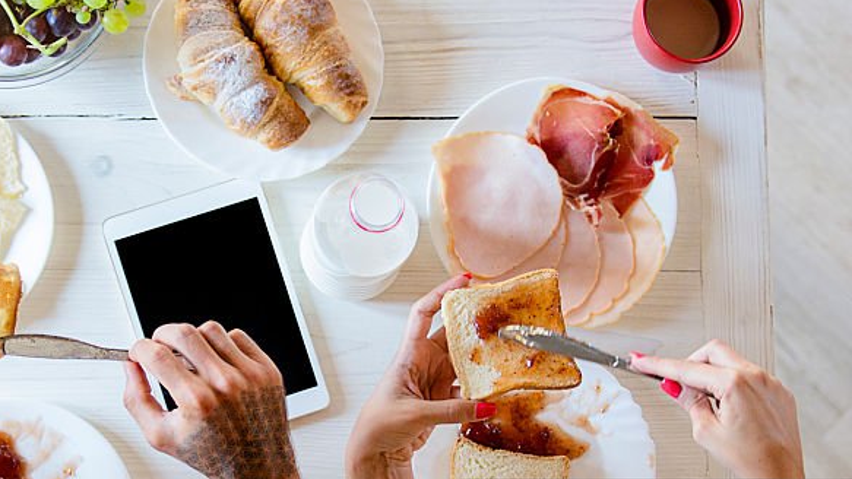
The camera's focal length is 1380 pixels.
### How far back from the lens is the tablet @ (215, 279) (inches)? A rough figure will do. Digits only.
46

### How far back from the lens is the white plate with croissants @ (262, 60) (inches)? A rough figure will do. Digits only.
45

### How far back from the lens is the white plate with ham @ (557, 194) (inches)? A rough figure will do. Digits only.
46

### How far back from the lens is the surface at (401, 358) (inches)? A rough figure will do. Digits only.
46

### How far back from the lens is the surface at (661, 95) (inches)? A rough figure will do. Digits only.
48

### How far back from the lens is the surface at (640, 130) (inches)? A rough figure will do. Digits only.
46

